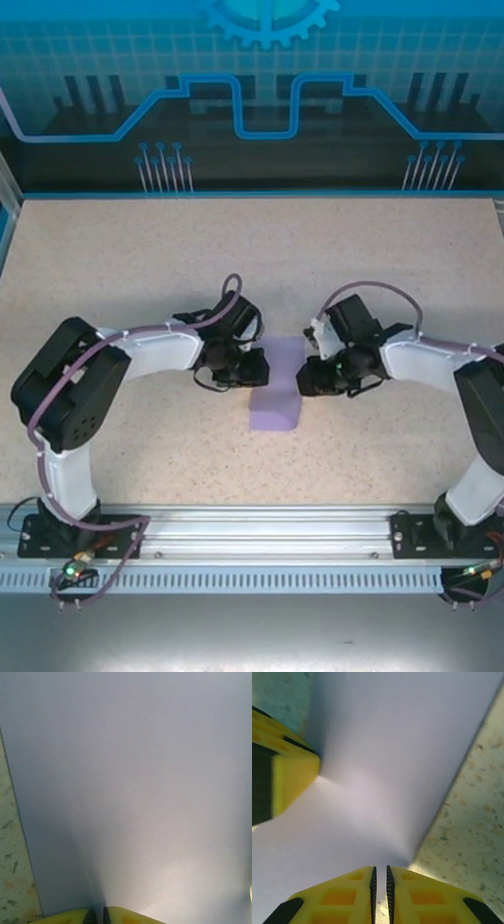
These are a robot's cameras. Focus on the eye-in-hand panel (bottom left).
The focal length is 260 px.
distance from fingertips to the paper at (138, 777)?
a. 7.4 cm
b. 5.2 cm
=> b.
